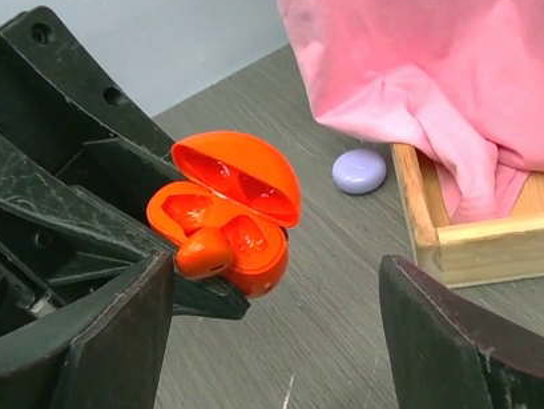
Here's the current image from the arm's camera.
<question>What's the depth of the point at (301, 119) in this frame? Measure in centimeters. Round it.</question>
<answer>58 cm</answer>
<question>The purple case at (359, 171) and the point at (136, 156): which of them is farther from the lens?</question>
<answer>the purple case at (359, 171)</answer>
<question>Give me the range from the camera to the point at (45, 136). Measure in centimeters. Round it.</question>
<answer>20 cm</answer>
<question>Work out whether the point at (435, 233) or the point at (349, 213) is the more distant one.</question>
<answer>the point at (349, 213)</answer>
